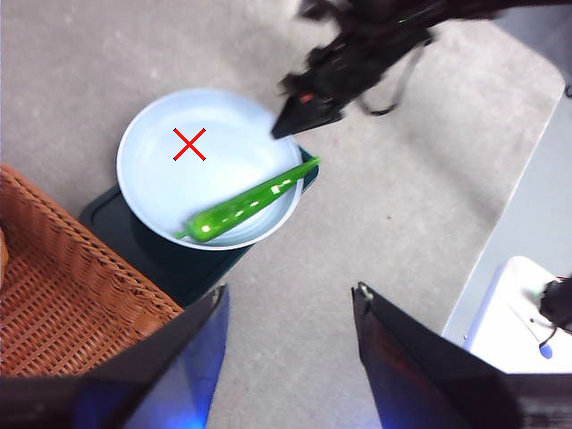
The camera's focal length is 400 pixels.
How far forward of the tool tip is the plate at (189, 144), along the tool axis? roughly 15.7 inches
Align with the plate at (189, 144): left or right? left
